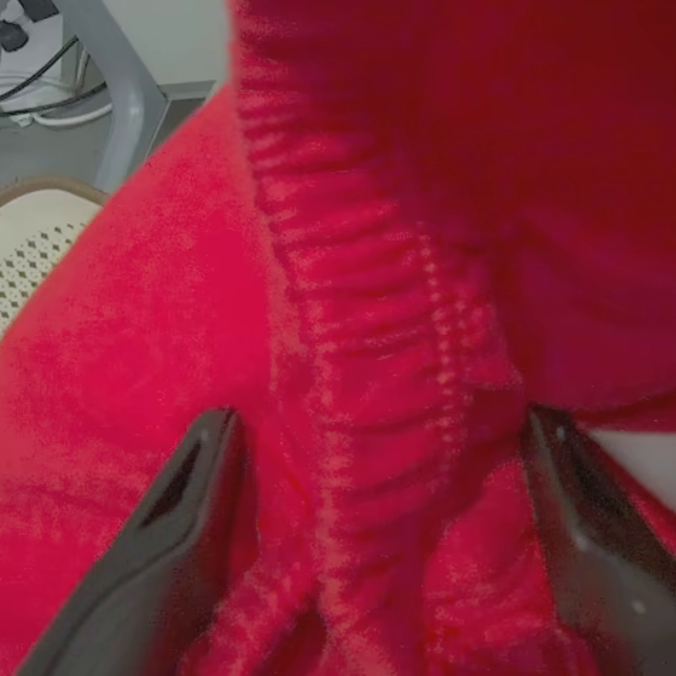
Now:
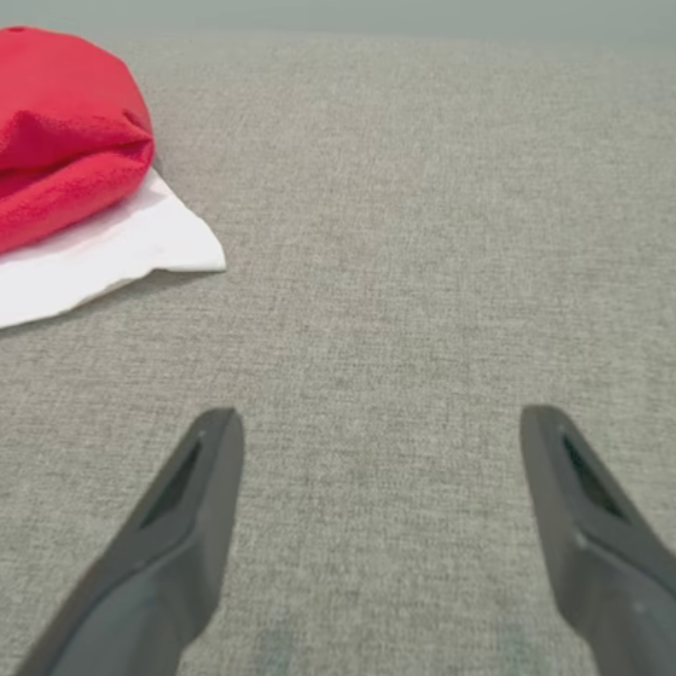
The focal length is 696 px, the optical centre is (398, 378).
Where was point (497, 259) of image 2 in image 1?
out of view
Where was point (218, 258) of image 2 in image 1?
out of view
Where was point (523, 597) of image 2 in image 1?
out of view
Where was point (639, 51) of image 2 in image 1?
out of view
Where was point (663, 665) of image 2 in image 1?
on the gripper
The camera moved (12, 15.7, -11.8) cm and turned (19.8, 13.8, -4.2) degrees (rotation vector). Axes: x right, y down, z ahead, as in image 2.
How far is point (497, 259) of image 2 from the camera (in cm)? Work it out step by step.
Match in image 1: out of view, so can't triangulate
Estimated depth ≈ 21.5 cm
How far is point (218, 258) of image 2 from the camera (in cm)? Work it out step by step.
Match in image 1: out of view, so can't triangulate
Estimated depth ≈ 21.0 cm
